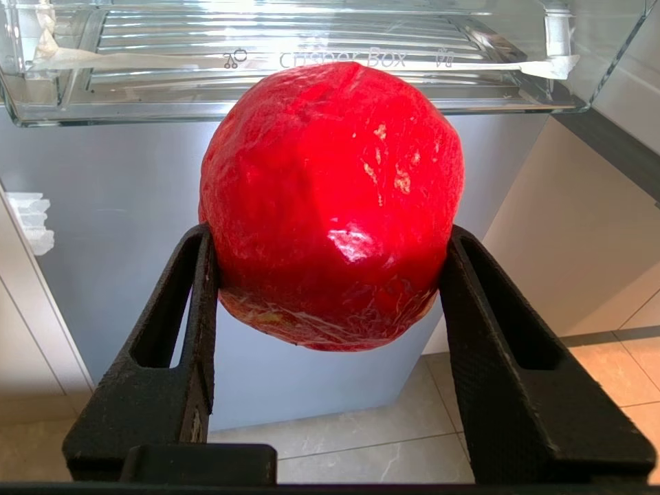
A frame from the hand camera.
Prompt: Is the spot at (493, 452) in front of the spot at (150, 39), as seen from the camera?
A. No B. Yes
Response: B

Prompt: Which one is closer up, the spot at (165, 218) or the spot at (349, 418)?
A. the spot at (165, 218) B. the spot at (349, 418)
Response: A

Prompt: The spot at (1, 460) or the spot at (162, 25): which one is farther away from the camera?
A. the spot at (1, 460) B. the spot at (162, 25)
Response: A

Prompt: Taking depth into account, what's the distance between the spot at (349, 418) and the spot at (450, 267)?
A. 35 centimeters B. 58 centimeters C. 164 centimeters D. 98 centimeters
Response: D

Prompt: Give the depth of the spot at (450, 267) relative to the camera.
A. 31 centimeters B. 19 centimeters C. 51 centimeters D. 12 centimeters
Response: D

